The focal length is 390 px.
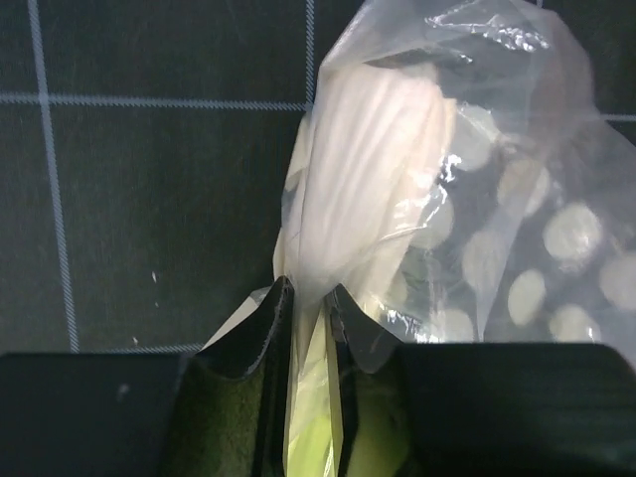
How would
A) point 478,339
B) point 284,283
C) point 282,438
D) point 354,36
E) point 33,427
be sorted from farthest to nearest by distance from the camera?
point 478,339, point 354,36, point 284,283, point 282,438, point 33,427

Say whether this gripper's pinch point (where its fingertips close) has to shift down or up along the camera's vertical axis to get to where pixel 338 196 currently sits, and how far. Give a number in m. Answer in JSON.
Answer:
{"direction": "up", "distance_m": 0.037}

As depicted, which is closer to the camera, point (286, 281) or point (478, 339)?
point (286, 281)

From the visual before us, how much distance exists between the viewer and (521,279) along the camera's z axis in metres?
0.194

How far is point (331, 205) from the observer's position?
0.165 metres

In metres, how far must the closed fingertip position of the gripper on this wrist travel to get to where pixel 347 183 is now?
0.048

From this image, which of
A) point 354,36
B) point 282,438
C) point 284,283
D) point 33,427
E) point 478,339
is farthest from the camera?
point 478,339

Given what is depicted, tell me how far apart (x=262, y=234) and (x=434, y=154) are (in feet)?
0.277

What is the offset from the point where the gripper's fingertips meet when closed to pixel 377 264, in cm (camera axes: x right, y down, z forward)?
(2.9, -0.8, 2.4)

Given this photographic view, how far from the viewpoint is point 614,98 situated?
194 millimetres

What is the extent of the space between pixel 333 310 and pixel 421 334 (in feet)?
0.295

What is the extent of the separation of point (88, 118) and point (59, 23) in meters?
0.035

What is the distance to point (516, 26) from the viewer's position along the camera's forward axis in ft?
0.563

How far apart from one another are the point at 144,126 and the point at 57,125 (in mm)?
33

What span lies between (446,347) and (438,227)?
151 millimetres

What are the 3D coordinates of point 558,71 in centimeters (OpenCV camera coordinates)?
(11.2, -7.9, 18.0)

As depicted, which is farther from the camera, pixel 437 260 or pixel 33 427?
pixel 437 260

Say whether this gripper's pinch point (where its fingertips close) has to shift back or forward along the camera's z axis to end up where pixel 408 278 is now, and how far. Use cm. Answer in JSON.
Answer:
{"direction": "forward", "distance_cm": 3.0}

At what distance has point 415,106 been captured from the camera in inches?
6.70

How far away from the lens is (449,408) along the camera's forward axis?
0.031 m

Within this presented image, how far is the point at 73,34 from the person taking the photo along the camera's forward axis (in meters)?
0.146

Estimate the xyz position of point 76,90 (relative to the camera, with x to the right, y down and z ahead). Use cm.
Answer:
(-9.5, -5.8, 15.0)

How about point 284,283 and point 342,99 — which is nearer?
point 284,283

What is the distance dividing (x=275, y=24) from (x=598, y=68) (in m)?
0.158

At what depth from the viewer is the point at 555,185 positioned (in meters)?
0.189

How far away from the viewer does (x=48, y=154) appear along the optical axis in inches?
6.02

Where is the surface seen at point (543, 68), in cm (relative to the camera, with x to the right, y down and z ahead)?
(10.3, -7.9, 17.7)
